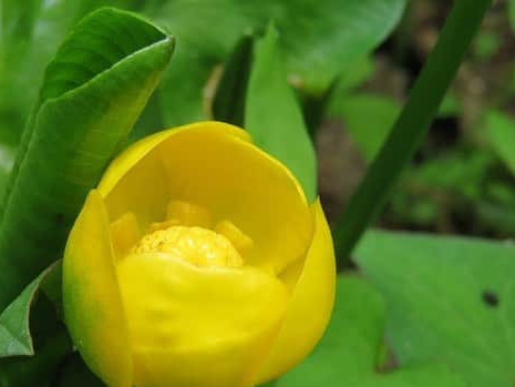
Question: Quick question, how long is the flower center disc located at (x=192, y=246) (m)?
Answer: 0.010 meters

Question: Set the gripper width for the yellow flower located at (x=196, y=266): how wide is it?
A. 0.091 meters B. 0.061 meters C. 0.027 meters D. 0.040 meters
Answer: C

